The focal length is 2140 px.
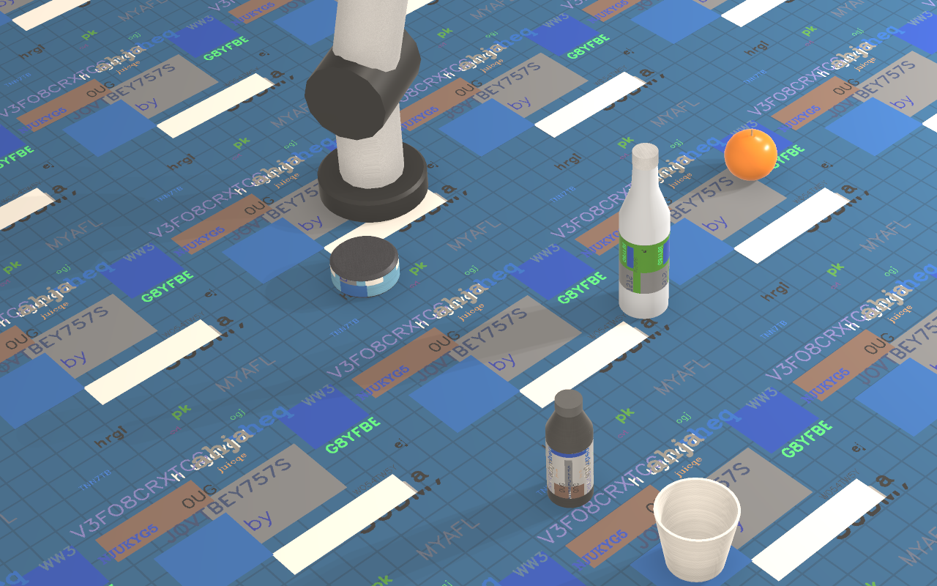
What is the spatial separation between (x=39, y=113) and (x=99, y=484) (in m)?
0.730

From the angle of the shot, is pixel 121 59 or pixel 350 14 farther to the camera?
pixel 121 59

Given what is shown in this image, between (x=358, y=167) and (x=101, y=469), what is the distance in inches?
21.13

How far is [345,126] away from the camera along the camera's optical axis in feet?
8.689

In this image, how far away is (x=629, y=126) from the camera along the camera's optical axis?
286.1cm

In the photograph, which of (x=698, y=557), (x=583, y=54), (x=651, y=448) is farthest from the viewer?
(x=583, y=54)

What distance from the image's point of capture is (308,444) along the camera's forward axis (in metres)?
2.437

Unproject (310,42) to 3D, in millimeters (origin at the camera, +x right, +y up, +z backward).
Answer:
(-226, 357, -3044)

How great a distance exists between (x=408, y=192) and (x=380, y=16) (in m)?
0.268

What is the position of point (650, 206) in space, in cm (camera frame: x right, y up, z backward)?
(21.0, 10.0, -247.1)

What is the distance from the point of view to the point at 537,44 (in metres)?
3.014

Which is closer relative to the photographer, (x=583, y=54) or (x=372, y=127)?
(x=372, y=127)

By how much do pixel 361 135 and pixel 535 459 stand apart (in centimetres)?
49.9

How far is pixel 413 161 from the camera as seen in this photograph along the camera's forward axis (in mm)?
2767

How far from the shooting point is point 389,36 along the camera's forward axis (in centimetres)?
257.6

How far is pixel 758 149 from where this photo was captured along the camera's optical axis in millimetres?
2719

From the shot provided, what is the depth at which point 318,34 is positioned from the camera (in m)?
3.057
